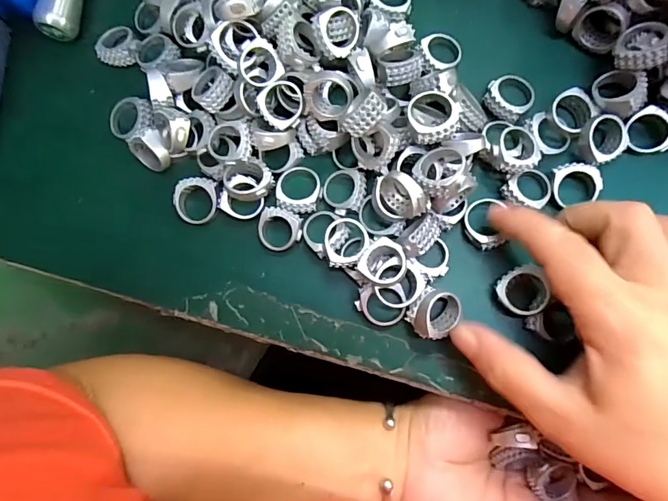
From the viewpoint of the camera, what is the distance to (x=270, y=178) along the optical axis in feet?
0.79

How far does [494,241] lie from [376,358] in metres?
0.08

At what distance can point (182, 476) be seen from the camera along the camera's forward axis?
228 mm

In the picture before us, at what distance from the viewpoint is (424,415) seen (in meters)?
0.25

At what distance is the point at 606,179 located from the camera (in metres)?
0.23

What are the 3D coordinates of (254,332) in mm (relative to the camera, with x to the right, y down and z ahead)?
(-42, 44, 242)

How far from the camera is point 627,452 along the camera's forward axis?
0.17m

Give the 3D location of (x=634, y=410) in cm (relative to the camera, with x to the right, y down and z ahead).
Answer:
(11.3, 6.1, 17.3)

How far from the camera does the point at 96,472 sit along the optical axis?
180 millimetres

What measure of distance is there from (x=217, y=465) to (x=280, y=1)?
0.24 m

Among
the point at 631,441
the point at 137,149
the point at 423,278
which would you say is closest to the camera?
the point at 631,441

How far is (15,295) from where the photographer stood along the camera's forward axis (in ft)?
3.88

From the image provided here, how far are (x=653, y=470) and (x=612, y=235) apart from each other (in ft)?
0.30

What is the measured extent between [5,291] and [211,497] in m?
1.22

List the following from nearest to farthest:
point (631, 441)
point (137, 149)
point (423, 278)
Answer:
point (631, 441) < point (423, 278) < point (137, 149)

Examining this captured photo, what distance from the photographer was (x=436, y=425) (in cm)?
24.2

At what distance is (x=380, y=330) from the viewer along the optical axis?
236 mm

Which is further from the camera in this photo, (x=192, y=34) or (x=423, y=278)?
(x=192, y=34)

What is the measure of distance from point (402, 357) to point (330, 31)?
6.62 inches

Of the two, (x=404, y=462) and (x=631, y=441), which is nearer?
(x=631, y=441)

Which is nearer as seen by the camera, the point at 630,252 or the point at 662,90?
the point at 630,252

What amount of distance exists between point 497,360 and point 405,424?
7.4cm

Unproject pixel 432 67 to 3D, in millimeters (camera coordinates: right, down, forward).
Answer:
(51, -96, 240)
